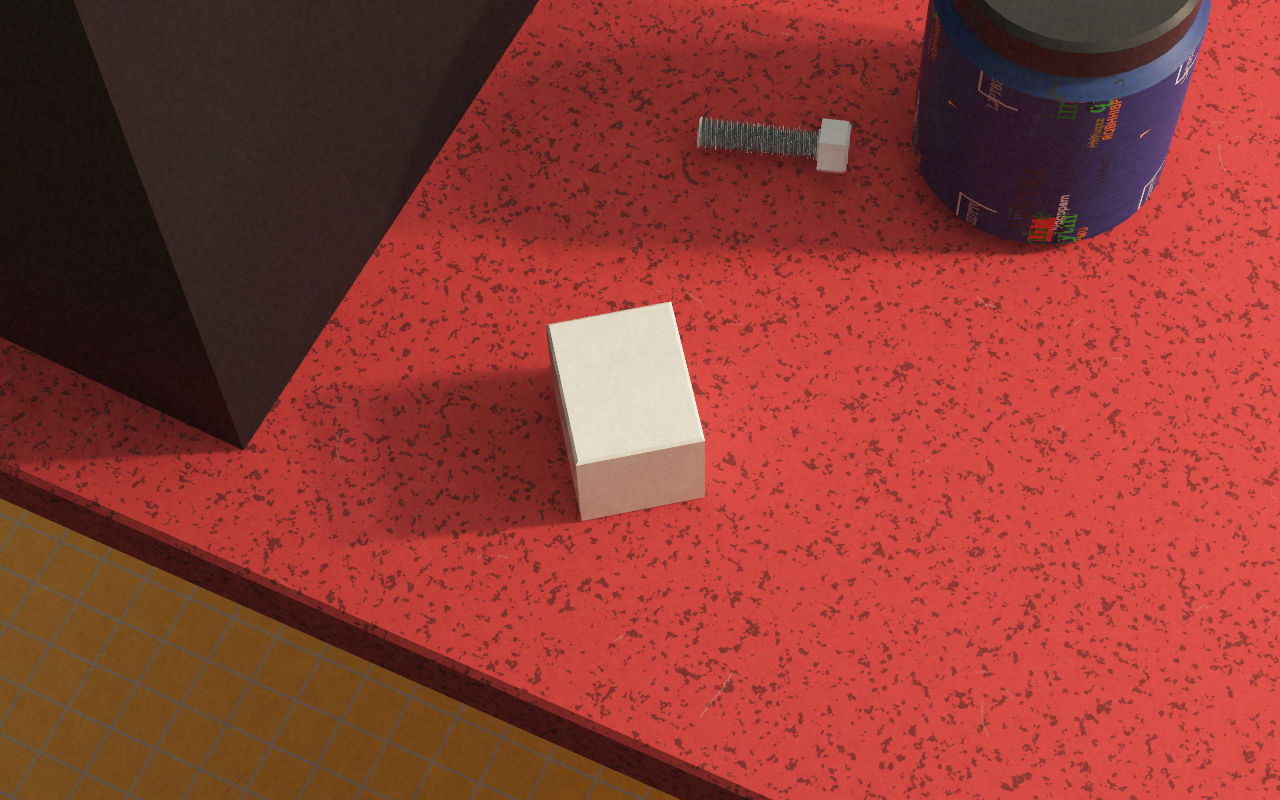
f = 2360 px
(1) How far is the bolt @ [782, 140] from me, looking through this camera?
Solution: 0.724 m.
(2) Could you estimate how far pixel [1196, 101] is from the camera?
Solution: 0.741 m.
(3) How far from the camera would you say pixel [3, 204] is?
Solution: 0.620 m.
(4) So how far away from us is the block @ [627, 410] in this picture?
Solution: 0.652 m.
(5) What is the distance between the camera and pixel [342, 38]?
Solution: 0.637 m.
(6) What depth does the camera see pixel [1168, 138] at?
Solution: 0.692 m.
